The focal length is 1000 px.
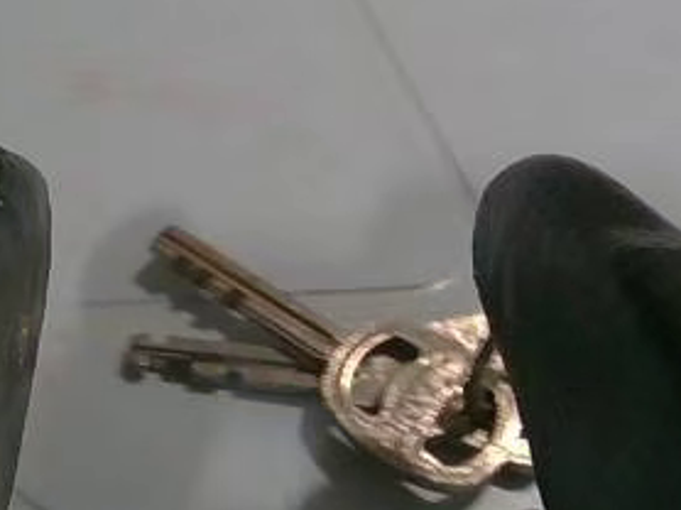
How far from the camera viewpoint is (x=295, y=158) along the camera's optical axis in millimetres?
157

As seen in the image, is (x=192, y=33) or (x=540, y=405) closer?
(x=540, y=405)

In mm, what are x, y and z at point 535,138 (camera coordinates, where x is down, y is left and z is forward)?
(-19, -31, 167)

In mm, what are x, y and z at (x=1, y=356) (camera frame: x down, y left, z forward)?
(9, 29, 81)

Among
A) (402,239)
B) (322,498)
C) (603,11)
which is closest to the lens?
(322,498)

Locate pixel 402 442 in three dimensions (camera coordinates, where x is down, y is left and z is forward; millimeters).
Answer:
(23, -7, 127)

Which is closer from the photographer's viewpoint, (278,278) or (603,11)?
(278,278)

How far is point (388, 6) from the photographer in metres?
0.18

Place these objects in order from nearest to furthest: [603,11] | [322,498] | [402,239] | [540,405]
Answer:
[540,405] → [322,498] → [402,239] → [603,11]

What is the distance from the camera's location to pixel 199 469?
124mm

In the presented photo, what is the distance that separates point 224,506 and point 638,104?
101 millimetres

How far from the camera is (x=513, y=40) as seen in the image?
0.597 feet

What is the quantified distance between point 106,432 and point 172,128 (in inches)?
2.16

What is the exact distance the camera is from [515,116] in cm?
17.0

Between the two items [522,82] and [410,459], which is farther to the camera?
[522,82]

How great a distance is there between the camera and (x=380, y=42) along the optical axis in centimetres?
17.7

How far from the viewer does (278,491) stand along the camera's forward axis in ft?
0.41

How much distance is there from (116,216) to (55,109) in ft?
0.09

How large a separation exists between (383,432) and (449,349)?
1.6 centimetres

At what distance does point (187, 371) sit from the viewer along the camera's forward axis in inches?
5.20

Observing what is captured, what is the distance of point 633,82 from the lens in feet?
0.58

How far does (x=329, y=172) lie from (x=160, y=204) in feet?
0.09
